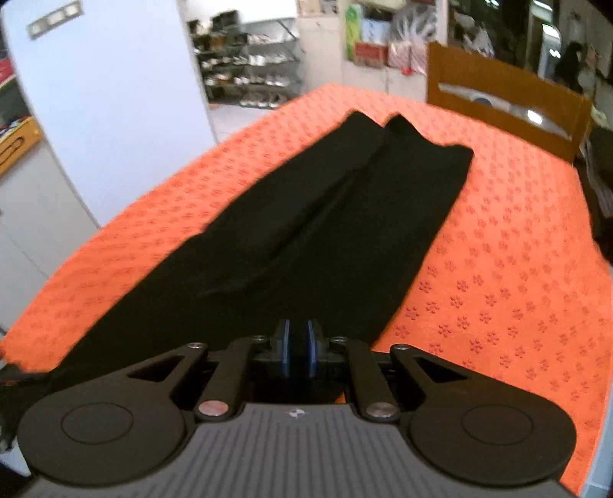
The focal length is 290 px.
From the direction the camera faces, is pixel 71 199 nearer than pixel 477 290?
No

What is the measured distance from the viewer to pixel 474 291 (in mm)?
229

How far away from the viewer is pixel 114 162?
1.09m

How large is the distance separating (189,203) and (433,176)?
304 millimetres

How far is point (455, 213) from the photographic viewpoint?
293 millimetres

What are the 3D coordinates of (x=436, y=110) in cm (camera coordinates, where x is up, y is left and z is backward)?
(30.8, -28.7, -48.6)

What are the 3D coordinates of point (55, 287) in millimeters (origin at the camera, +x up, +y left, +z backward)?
(-37, 313, -265)

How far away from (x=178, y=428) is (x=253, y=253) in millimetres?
211

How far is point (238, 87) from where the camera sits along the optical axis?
94.38 inches

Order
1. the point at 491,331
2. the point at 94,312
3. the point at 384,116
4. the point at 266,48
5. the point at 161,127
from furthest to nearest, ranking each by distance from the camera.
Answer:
the point at 266,48, the point at 161,127, the point at 384,116, the point at 94,312, the point at 491,331

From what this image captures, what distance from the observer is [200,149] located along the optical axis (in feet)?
4.72

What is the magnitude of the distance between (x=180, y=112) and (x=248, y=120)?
1128 mm

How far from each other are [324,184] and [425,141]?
18.6 centimetres

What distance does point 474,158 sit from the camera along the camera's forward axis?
0.37 meters

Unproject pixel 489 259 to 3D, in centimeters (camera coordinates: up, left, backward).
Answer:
(-0.1, -20.1, -25.3)

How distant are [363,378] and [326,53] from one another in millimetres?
2544

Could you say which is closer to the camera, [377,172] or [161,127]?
[377,172]

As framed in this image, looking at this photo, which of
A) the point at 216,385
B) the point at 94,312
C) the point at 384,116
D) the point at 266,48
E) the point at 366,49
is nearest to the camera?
the point at 216,385

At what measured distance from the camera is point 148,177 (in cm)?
127.8

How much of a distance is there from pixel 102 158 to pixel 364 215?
1.30m

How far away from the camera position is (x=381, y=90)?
6.365 ft

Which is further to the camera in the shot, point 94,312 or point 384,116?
point 384,116

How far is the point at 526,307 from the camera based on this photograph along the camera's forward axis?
0.706 feet
